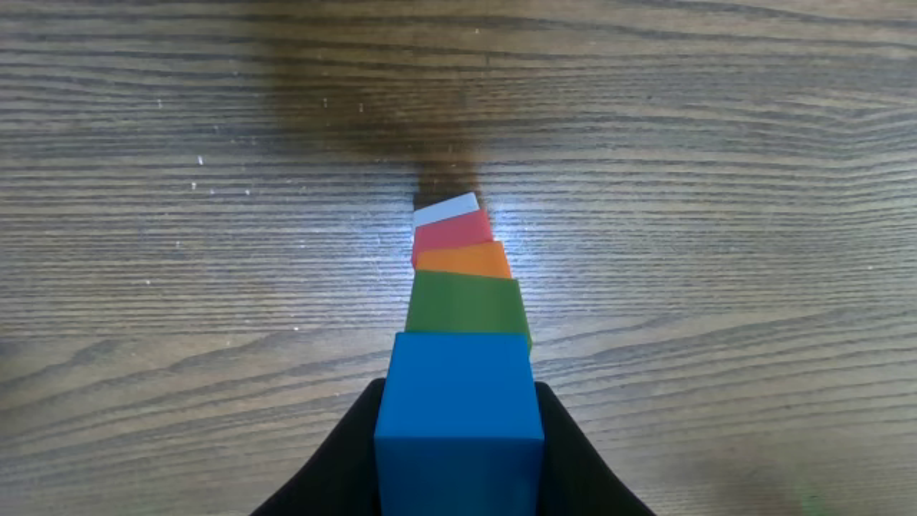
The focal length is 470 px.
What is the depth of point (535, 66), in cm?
17.0
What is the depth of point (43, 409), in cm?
22.5
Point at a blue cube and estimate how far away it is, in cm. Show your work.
Location: (460, 436)
Edges: (377, 424), (540, 424)
Size in pixels = 540 - 377 = 163 px
Physical size ~ 2.5 cm
Distance from the camera = focal length * physical size / size in pixels = 470 * 2.5 / 163 = 7.2 cm
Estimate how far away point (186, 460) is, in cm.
24.4
